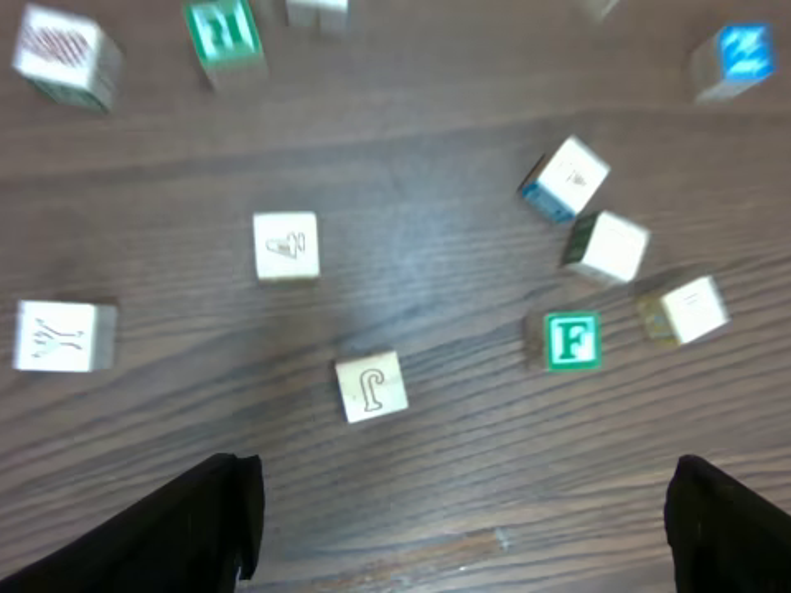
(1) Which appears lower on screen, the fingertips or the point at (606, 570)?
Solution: The point at (606, 570).
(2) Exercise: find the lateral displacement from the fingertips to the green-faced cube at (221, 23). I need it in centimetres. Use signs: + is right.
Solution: -10.6
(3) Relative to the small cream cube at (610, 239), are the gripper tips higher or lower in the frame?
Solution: Lower.
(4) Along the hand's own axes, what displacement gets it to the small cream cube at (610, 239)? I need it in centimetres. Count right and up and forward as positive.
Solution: [+8.9, -2.6, +20.0]
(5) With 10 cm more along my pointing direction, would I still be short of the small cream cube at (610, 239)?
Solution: Yes.
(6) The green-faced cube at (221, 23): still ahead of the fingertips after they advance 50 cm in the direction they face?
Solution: No.
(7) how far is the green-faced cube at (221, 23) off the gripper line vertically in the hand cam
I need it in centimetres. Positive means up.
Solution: +7.8
